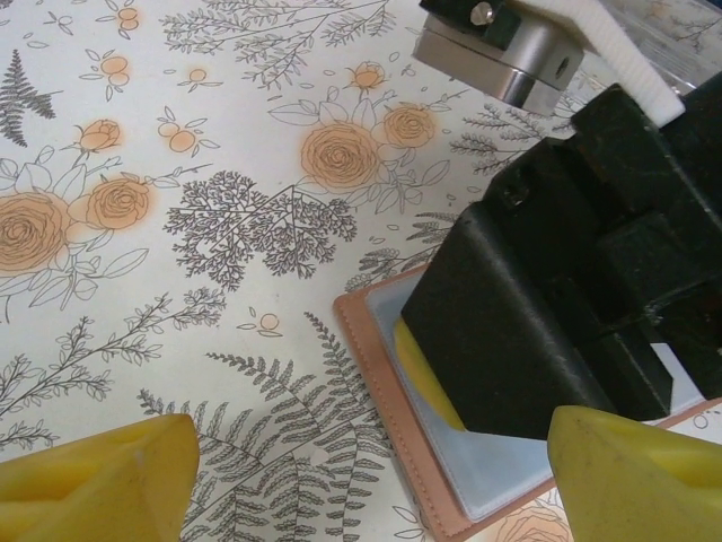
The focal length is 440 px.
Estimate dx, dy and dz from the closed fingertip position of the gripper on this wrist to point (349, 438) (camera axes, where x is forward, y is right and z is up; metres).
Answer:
(0.080, -0.008, -0.032)

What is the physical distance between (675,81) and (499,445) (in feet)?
0.812

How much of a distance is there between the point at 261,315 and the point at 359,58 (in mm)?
156

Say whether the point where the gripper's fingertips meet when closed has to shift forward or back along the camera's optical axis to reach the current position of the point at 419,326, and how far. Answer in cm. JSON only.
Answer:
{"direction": "forward", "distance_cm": 2.4}

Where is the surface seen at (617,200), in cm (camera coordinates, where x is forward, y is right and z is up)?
(9.1, 5.3, 1.5)

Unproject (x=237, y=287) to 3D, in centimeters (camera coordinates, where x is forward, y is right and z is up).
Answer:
(19.2, -5.6, -0.7)

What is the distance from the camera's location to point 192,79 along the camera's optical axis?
229 millimetres

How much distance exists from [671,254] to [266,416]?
147mm

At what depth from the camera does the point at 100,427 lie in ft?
0.545

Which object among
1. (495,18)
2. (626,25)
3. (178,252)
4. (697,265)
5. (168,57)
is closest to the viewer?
(697,265)

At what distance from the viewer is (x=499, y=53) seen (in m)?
0.112

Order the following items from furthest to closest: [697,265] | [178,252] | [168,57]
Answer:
[168,57] > [178,252] > [697,265]

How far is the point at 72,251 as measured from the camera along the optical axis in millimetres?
190

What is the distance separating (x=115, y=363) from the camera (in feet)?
0.575

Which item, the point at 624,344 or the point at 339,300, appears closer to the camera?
the point at 624,344

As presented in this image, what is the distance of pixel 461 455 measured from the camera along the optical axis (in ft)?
0.559

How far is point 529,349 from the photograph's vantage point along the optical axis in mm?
100

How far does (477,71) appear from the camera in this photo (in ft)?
0.383

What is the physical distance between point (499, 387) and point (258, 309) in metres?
0.114

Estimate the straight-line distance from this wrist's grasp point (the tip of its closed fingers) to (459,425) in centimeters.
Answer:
3.4

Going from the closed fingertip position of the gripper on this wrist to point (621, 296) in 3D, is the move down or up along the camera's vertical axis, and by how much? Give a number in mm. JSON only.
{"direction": "up", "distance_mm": 29}

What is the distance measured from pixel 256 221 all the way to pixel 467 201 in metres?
0.103

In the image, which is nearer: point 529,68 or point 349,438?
point 529,68

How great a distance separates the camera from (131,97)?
0.726ft

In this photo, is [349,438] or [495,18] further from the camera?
[349,438]

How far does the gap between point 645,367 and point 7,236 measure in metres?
0.239

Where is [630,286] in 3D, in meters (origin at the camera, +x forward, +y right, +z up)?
(0.083, 0.050, -0.003)
